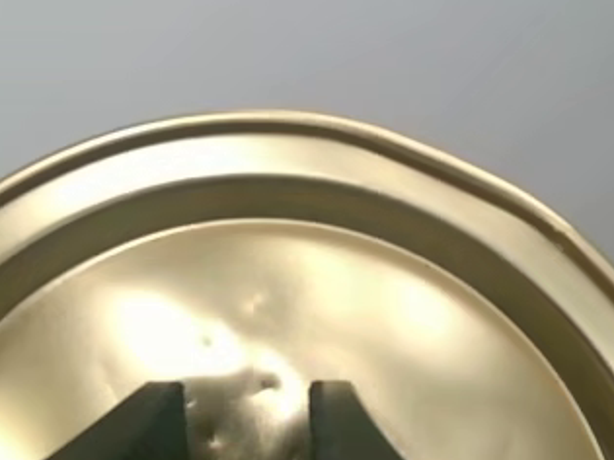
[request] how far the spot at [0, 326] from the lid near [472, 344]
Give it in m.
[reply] Approx. 0.091 meters.
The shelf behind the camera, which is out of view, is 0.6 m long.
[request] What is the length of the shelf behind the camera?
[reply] The shelf behind the camera is 0.6 m long.
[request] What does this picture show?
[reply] A close-up of a round, shiny gold-coloured metal object with a raised rim on a plain grey surface, with two dark gripper fingers at the bottom edge.
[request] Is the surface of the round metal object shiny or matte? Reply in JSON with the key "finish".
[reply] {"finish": "shiny"}
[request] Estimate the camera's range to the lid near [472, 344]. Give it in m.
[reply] Approx. 0.146 meters.
